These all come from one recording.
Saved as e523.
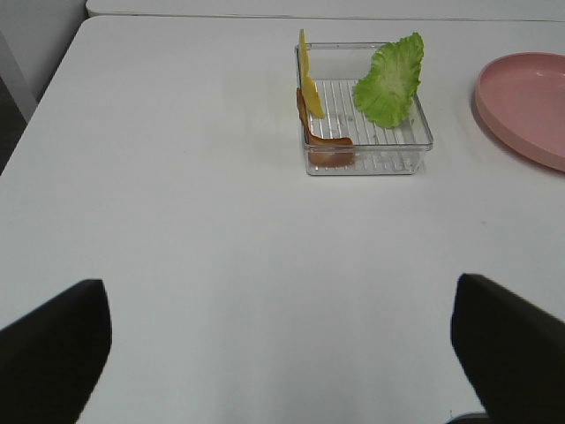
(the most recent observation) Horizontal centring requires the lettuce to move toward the left.
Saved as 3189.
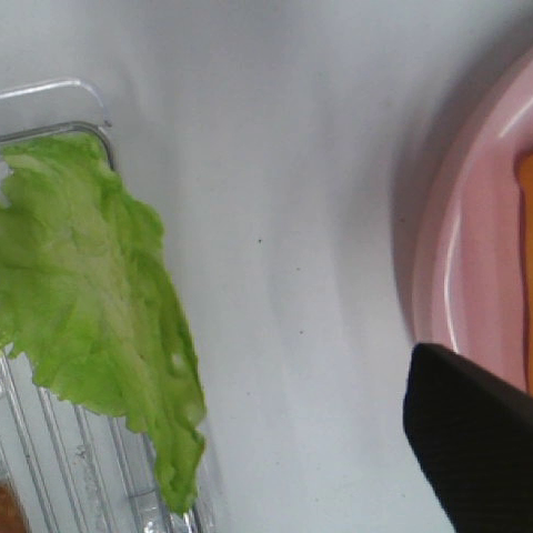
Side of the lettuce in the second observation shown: left.
